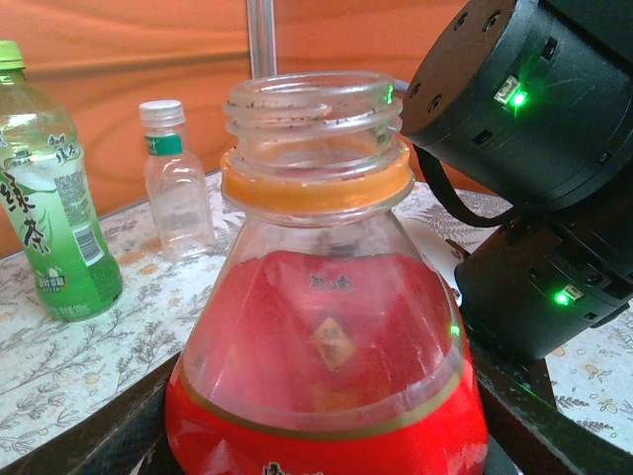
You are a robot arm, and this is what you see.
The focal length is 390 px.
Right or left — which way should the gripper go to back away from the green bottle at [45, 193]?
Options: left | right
right
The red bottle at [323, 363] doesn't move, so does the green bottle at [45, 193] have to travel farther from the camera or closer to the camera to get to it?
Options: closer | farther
closer
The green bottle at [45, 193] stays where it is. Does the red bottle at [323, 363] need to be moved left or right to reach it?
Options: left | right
left
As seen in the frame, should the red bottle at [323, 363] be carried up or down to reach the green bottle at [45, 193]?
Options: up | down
up
